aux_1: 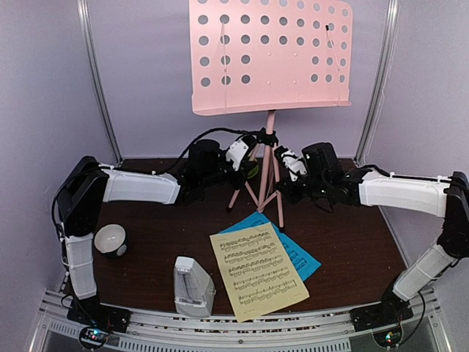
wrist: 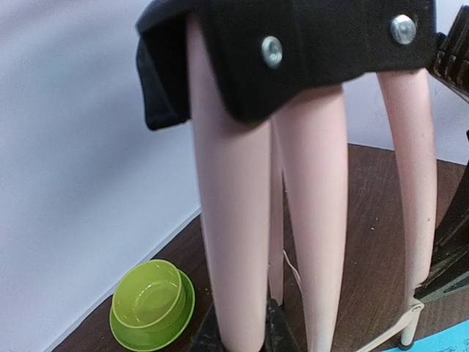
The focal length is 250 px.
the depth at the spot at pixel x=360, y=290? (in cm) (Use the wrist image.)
27.8

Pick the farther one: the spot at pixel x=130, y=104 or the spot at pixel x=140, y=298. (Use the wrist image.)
spot at pixel x=130, y=104

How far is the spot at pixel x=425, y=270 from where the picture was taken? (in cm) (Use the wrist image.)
9.4

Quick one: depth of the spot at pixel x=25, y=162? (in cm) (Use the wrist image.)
27.0

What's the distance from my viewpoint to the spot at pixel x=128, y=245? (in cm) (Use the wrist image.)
42.3

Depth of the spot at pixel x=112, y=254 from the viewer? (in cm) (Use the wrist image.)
40.1

